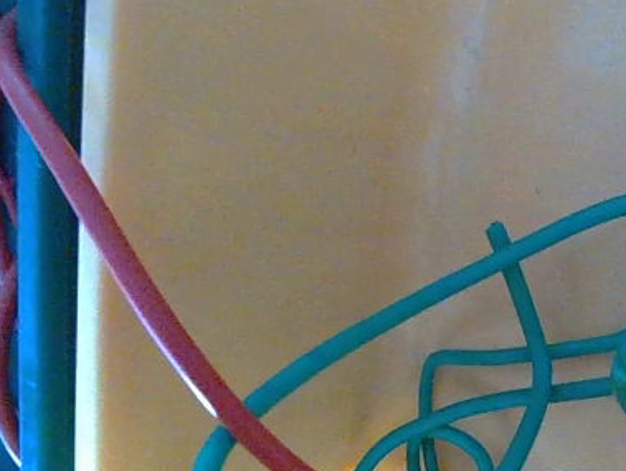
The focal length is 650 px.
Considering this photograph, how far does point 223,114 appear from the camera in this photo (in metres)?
0.090

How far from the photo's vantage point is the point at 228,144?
9.2 centimetres

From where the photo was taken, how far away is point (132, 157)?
0.084 meters

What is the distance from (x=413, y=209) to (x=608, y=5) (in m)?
0.046

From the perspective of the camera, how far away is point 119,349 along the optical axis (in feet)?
0.282

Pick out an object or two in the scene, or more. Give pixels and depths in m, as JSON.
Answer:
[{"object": "orange bin", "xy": [329, 91], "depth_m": 0.102}]

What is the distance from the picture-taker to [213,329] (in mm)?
95

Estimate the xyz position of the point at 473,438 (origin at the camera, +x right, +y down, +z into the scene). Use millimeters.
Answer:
(29, 37, 114)

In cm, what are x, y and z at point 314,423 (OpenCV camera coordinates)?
(0.0, 3.3, 11.2)

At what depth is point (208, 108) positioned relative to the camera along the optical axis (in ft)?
0.291

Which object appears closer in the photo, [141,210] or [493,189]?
[141,210]

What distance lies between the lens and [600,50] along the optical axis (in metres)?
0.102

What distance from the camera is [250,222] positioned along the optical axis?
0.096 m

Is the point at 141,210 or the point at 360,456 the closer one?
the point at 141,210

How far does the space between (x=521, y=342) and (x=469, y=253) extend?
0.73 inches

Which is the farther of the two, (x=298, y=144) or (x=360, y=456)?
(x=360, y=456)

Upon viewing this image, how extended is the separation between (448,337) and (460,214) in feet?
0.077

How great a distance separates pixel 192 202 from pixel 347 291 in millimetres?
35
